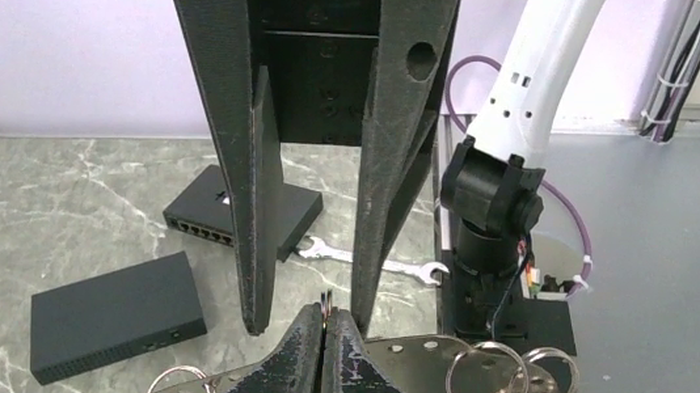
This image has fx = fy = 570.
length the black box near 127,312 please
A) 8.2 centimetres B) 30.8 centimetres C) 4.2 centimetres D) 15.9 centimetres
D
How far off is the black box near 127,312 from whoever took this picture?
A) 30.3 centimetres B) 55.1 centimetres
B
